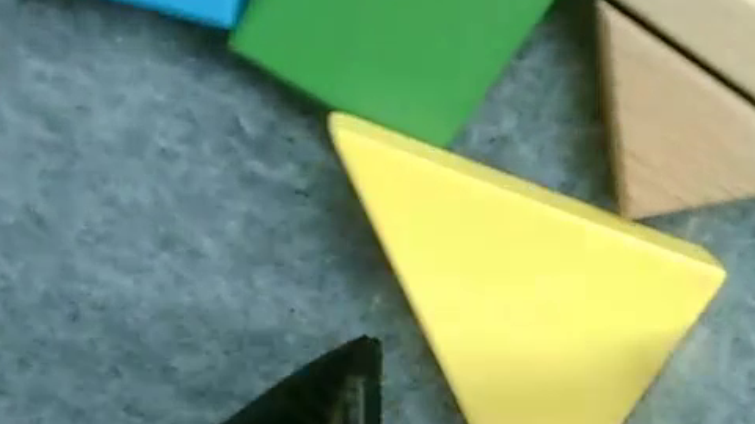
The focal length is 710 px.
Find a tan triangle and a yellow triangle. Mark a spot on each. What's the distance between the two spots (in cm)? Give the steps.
Tan triangle: at (694, 145), depth ≈ 10.6 cm
Yellow triangle: at (554, 303), depth ≈ 10.6 cm
Offset across the image ≈ 3.1 cm
Depth offset = 10.6 - 10.6 = 0.0 cm
Total distance = √(offset across the image² + depth offset²) = √(3.1² + 0.0²) = 3.1 cm
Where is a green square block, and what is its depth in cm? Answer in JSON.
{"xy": [397, 0], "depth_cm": 9.7}
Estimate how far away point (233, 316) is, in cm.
12.8
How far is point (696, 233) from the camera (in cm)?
12.0
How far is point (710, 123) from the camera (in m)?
0.104
